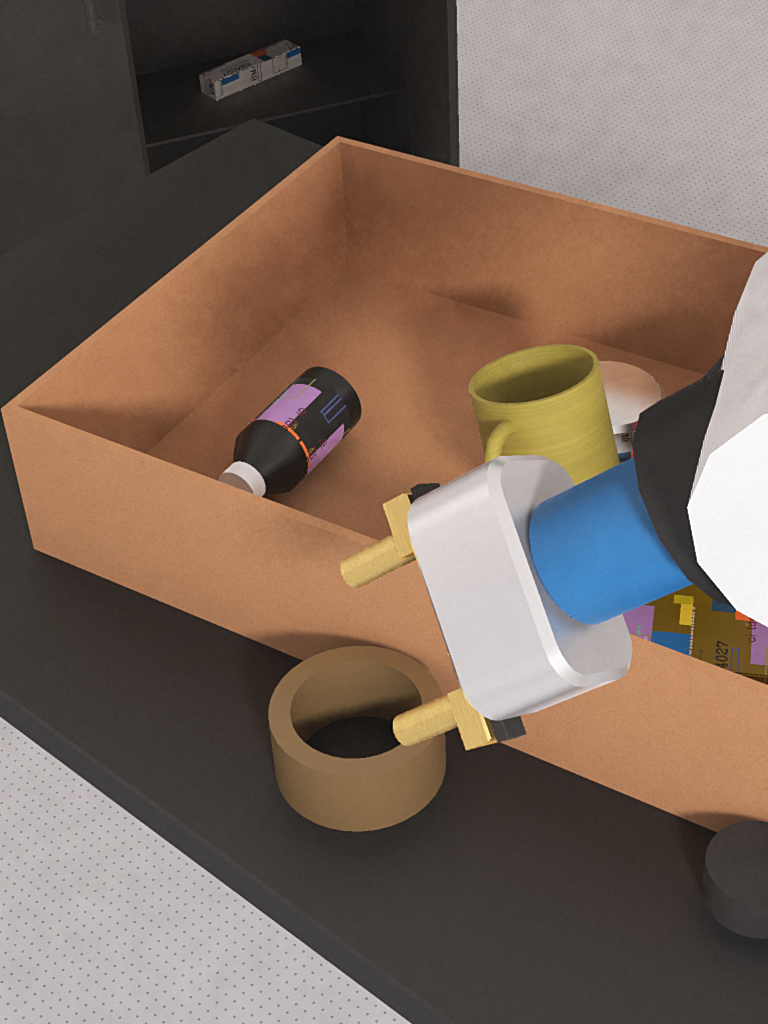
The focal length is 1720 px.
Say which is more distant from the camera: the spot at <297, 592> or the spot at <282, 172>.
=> The spot at <282, 172>.
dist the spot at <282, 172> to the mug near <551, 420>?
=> 56.9 cm.
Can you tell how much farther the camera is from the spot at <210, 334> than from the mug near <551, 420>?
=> 18.9 cm.
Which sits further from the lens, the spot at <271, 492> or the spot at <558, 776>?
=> The spot at <271, 492>.
